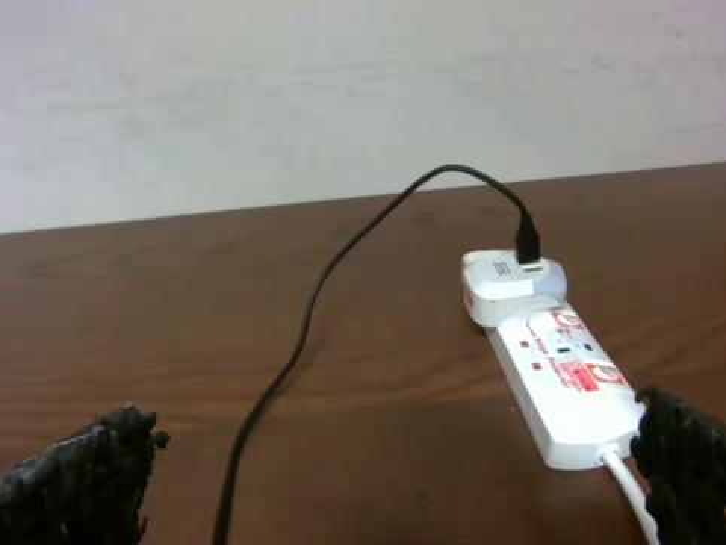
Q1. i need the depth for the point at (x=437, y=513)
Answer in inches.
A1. 10.0 in.

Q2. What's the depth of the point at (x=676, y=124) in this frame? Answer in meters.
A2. 0.601 m.

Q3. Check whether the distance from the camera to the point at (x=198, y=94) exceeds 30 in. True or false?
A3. False.

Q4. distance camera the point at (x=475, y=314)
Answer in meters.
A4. 0.351 m.

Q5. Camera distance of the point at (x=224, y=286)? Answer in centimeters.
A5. 46.7 cm.

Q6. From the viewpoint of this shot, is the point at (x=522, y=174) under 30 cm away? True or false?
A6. False.

